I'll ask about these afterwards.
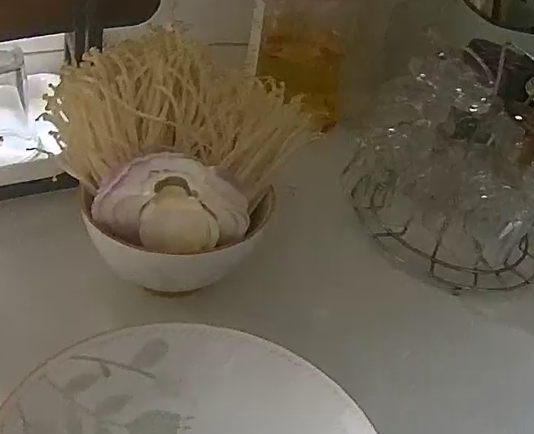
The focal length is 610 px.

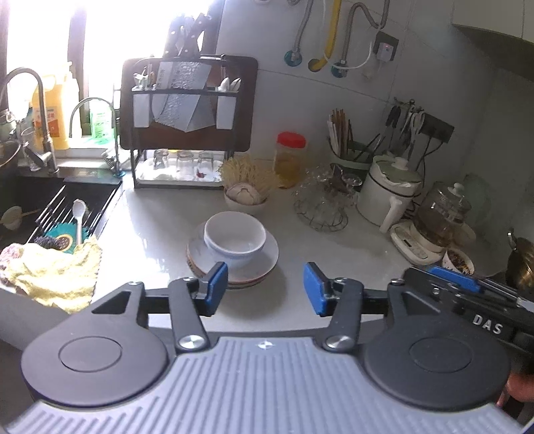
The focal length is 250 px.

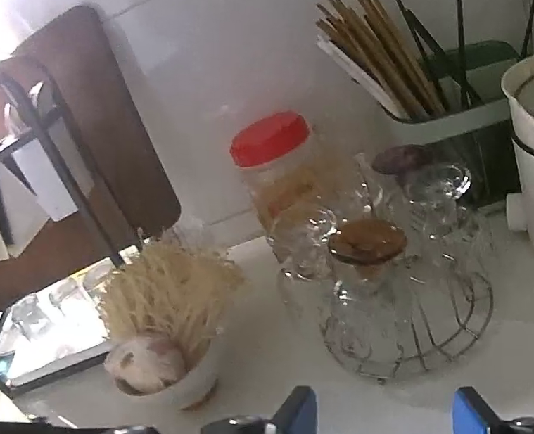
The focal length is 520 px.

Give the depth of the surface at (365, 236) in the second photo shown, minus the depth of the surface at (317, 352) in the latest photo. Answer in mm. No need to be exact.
209
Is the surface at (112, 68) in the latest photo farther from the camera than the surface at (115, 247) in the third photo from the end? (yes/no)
yes
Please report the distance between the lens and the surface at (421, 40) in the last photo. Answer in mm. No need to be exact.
536
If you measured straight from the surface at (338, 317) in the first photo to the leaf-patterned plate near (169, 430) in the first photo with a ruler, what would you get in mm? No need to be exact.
148
